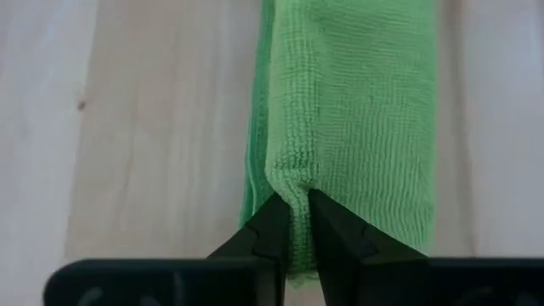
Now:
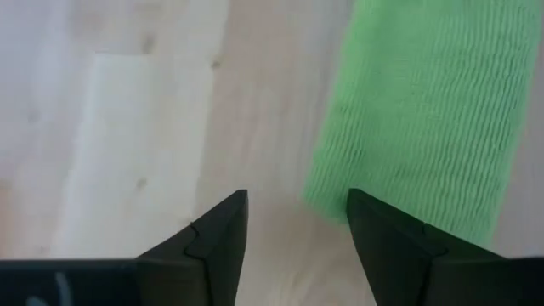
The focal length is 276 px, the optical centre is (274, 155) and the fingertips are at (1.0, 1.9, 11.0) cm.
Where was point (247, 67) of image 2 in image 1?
[121, 108]
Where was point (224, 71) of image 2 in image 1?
[93, 113]
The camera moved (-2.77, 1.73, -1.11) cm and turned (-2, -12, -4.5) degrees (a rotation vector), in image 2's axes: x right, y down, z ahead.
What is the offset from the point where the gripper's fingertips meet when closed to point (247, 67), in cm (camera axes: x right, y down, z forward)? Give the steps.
Match in image 1: (121, 108)
Lens distortion: small
Without the rotation = (121, 108) rotated by (2, 12, 4.5) degrees = (193, 94)
Parallax in x = 193 - 247 = -54 px
Pixels from centre = 193 - 274 = -81 px
Depth = (focal length × move right - pixels from centre × move ahead) / parallax = (276 × (-2.77) - (-81) × (-1.11)) / (-54) = (-764.52 - 89.91) / (-54) = -854.43 / (-54) = 15.8 cm
Right of the camera = (x - centre x) × depth / focal length = (247 - 274) × 15.8 / 276 = -1.5 cm
Down from the camera = (y - centre y) × depth / focal length = (67 - 155) × 15.8 / 276 = -5.0 cm
From the fingertips = (right, down, depth) - fingertips = (-1.5, -5.0, 15.8) - (1.0, 1.9, 11.0) = (-2.5, -6.9, 4.8) cm
Between the fingers? no
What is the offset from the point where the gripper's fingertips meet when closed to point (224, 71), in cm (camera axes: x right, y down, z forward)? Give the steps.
Match in image 1: (93, 113)
Lens distortion: small
Without the rotation = (93, 113) rotated by (2, 12, 4.5) degrees = (169, 97)
Parallax in x = 169 - 224 = -55 px
Pixels from centre = 169 - 274 = -105 px
Depth = (focal length × move right - pixels from centre × move ahead) / parallax = (276 × (-2.77) - (-105) × (-1.11)) / (-55) = (-764.52 - 116.55) / (-55) = -881.07 / (-55) = 16.0 cm
Right of the camera = (x - centre x) × depth / focal length = (224 - 274) × 16.0 / 276 = -2.9 cm
Down from the camera = (y - centre y) × depth / focal length = (71 - 155) × 16.0 / 276 = -4.9 cm
From the fingertips = (right, down, depth) - fingertips = (-2.9, -4.9, 16.0) - (1.0, 1.9, 11.0) = (-3.9, -6.8, 5.0) cm
Between the fingers? no
